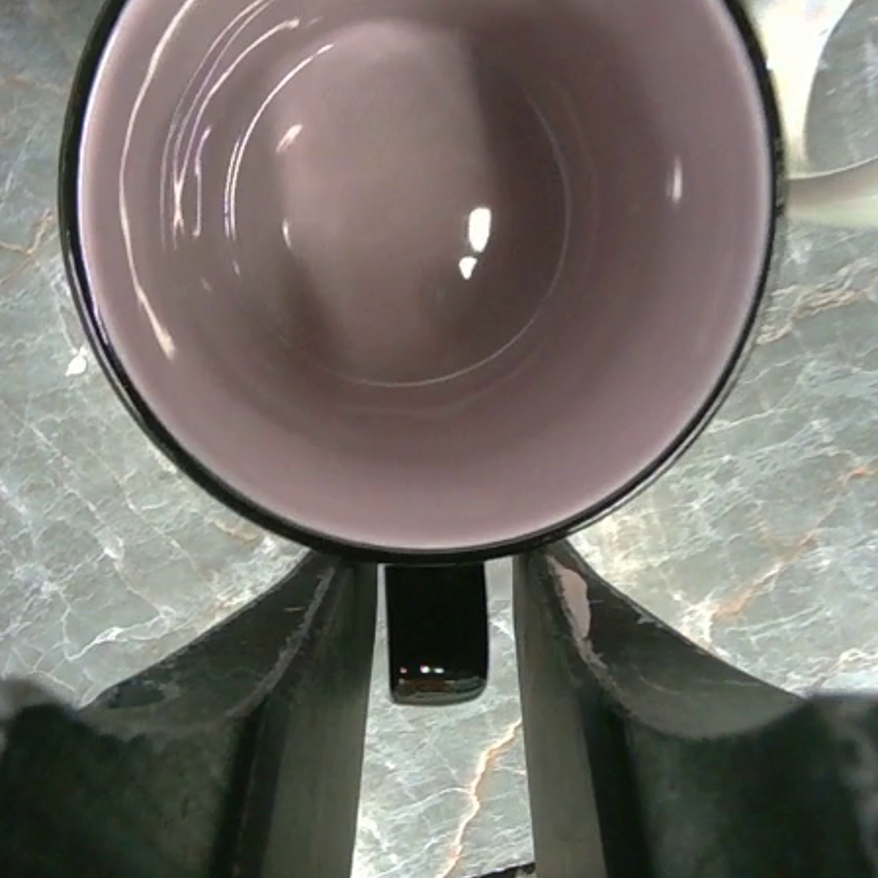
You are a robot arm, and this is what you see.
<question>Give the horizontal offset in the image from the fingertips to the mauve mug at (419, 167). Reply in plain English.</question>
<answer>0.3 centimeters left.</answer>
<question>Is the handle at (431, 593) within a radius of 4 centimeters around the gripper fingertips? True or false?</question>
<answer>True</answer>
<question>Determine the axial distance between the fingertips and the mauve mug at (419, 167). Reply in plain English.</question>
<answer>The mauve mug at (419, 167) is 4.0 centimeters ahead.</answer>
